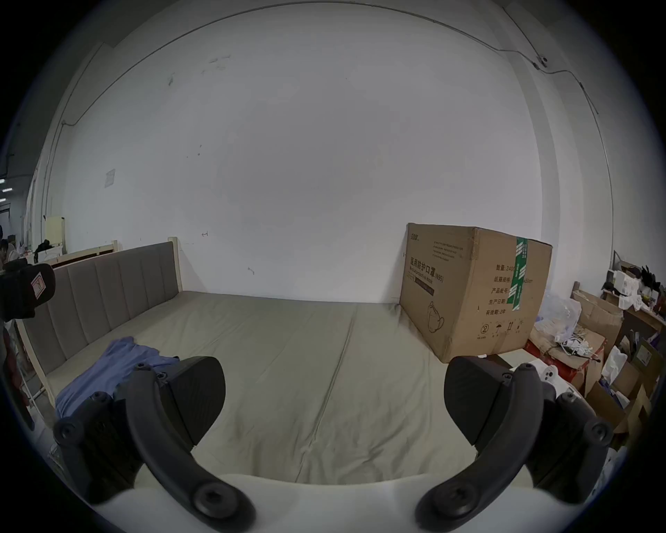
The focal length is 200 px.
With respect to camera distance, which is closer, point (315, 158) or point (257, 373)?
point (257, 373)

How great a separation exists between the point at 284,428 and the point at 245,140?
1.38 meters

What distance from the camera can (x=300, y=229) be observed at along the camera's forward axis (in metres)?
1.10

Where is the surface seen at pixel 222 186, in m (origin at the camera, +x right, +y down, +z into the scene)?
(-0.680, -0.496, 1.026)

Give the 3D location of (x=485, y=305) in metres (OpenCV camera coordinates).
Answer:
(0.536, 0.135, 0.550)

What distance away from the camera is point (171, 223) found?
3.475ft

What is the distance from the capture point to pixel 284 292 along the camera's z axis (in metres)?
1.17

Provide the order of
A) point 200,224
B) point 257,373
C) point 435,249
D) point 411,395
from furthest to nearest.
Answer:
point 200,224 > point 435,249 > point 257,373 > point 411,395

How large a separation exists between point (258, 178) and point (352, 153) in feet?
1.85

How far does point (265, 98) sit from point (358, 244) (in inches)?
44.26

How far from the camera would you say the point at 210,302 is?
1013mm

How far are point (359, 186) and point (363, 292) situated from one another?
624 mm

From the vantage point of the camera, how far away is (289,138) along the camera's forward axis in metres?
0.98

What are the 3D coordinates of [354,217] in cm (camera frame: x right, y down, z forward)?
(12.3, -27.8, 109.1)

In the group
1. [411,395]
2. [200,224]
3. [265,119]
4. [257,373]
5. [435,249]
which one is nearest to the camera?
[411,395]

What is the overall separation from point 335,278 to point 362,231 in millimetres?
312

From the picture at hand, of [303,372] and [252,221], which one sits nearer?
[303,372]

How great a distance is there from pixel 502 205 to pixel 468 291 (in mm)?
1082

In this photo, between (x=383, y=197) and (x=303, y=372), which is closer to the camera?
(x=303, y=372)

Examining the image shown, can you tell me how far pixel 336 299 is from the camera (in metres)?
1.19

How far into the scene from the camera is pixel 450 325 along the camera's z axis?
23.92 inches

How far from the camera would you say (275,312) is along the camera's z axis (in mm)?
979

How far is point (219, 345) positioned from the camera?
0.64 m
